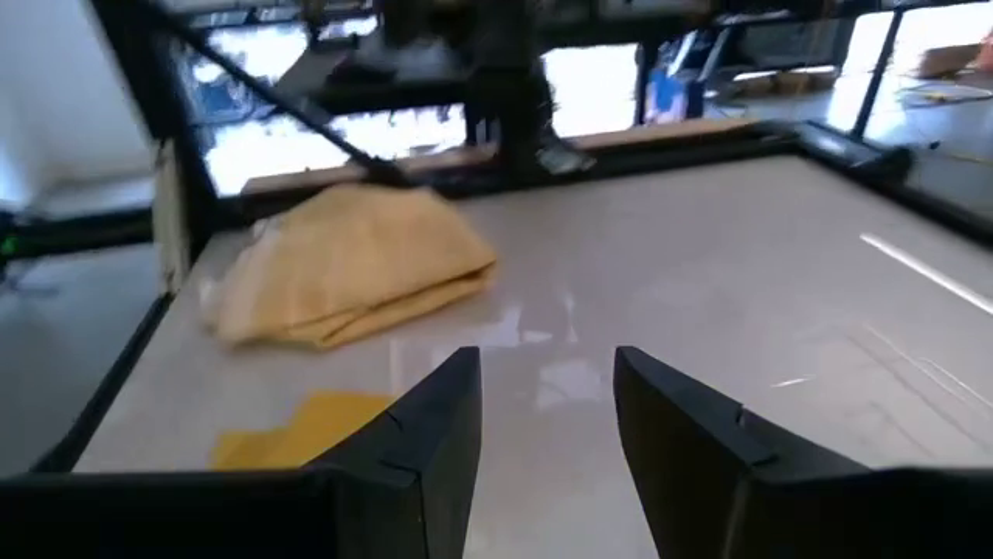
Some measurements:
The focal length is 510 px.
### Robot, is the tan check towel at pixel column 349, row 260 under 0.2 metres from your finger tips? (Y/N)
N

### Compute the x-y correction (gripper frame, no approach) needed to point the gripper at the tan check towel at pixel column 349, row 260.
0.150 metres left and 0.085 metres down

